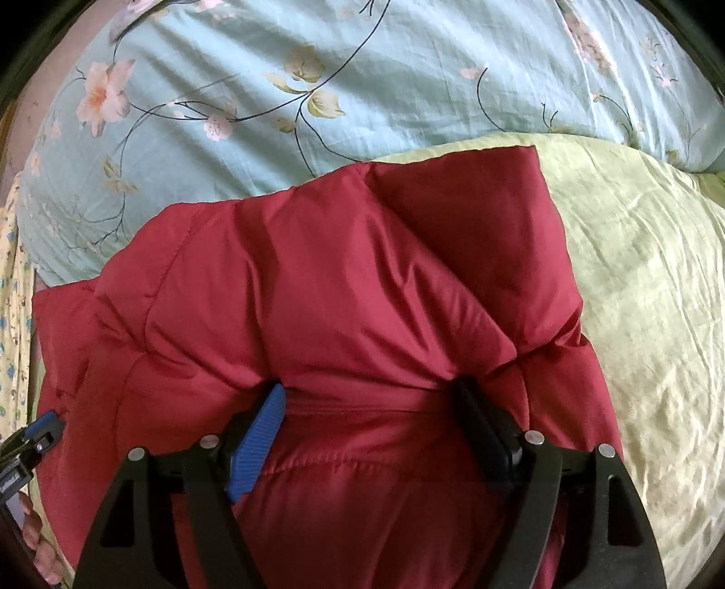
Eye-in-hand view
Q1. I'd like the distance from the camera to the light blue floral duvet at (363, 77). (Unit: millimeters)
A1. Close to 183 mm.

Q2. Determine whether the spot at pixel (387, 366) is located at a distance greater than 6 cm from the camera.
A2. yes

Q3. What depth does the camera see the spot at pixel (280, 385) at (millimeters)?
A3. About 111 mm from the camera.

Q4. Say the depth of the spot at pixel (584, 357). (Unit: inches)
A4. The spot at pixel (584, 357) sits about 3.5 in away.

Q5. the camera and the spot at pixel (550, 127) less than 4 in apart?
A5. no

